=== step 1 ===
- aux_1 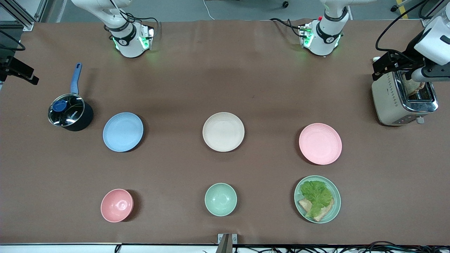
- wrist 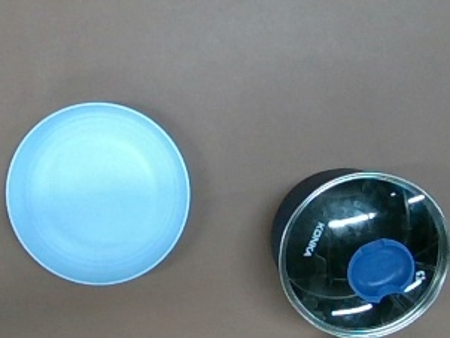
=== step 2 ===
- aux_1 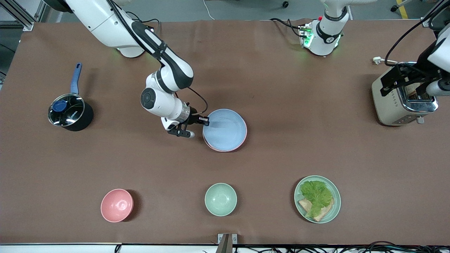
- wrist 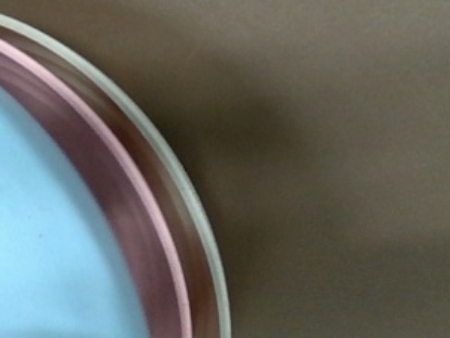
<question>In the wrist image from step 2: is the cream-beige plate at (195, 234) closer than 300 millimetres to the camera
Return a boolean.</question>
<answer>True</answer>
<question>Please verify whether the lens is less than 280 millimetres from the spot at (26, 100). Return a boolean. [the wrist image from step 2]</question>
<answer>True</answer>
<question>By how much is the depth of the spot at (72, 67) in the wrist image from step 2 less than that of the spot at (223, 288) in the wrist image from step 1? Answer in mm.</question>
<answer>487</answer>
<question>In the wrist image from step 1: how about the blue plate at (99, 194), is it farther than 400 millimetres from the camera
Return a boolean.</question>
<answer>True</answer>
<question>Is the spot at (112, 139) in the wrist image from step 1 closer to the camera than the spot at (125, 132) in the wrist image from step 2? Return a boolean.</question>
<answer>False</answer>
